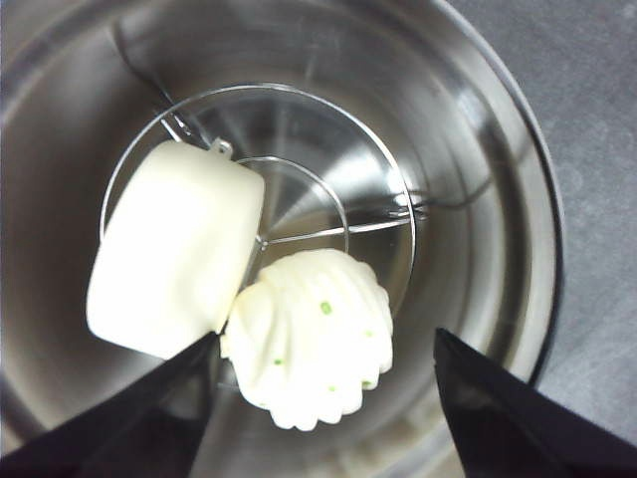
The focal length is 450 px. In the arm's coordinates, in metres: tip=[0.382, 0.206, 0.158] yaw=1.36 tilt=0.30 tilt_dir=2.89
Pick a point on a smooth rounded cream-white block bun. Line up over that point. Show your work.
Smooth rounded cream-white block bun: pixel (173, 254)
Going straight down, the gripper lands at: (329, 341)
Gap right in the image: about -0.041 m
Gap up in the image: about 0.025 m
Image right, in the arm's axes = (cos(yaw), sin(yaw)) = (cos(1.36), sin(1.36)) = (0.209, 0.978)
Image up, in the arm's axes = (-sin(yaw), cos(yaw)) = (-0.978, 0.209)
Move = gap right * image right + gap up * image up = -0.041 * (0.209, 0.978) + 0.025 * (-0.978, 0.209) = (-0.033, -0.035) m
Target = tip + move = (0.382, 0.206) + (-0.033, -0.035) = (0.349, 0.171) m
Length of the move = sqrt((-0.033)^2 + (-0.035)^2) = 0.048 m
Already lined up (within 0.02 m)? 0.048 >= 0.02, so no
